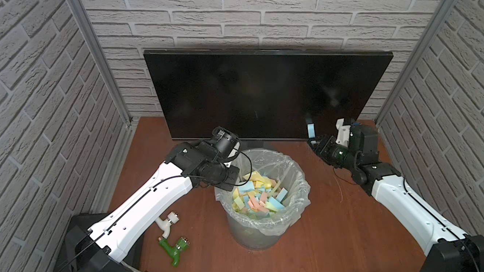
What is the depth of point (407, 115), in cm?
106.7
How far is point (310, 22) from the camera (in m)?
0.913
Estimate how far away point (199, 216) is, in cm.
93.0
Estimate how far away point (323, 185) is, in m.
1.007
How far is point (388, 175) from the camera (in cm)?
59.0
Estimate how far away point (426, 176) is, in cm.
95.4
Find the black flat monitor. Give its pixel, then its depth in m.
(264, 94), 0.977 m
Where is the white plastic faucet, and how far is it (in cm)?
(164, 225), 89.6 cm
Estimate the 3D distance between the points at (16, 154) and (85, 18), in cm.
50.9
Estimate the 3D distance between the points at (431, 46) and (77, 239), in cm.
118.9
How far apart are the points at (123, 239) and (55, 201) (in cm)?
51.3
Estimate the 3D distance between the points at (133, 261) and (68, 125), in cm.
47.1
